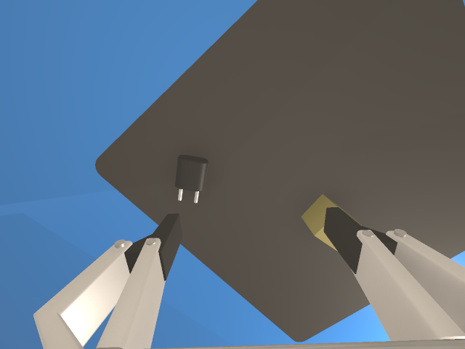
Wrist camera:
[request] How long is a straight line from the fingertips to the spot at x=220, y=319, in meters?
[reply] about 0.288m
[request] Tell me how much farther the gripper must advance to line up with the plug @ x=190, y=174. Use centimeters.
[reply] about 9.7cm
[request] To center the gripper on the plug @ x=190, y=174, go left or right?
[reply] left
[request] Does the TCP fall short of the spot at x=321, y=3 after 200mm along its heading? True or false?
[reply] false
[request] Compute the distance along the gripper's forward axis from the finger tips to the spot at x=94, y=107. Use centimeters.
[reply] about 11.2cm
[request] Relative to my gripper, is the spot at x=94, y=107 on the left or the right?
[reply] left
